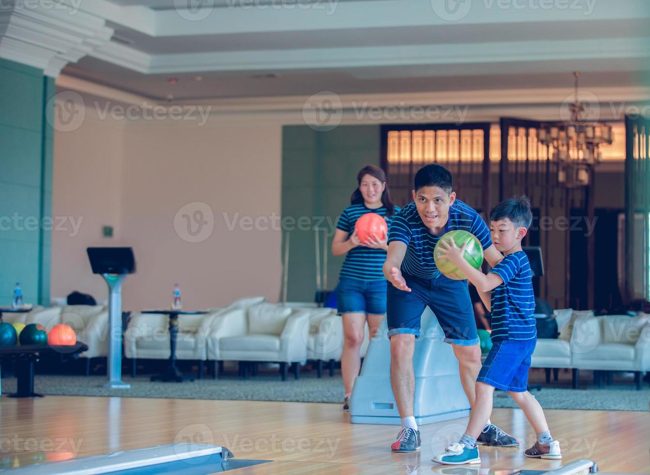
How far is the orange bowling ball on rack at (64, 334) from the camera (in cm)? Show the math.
Edges: (47, 335), (76, 335)
Physical size ~ 22.2 cm
Apparent size = 76 - 47 = 29 px
Focal length ~ 840 px
Depth = focal length * physical size / apparent size = 840 * 22.2 / 29 = 643.0 cm
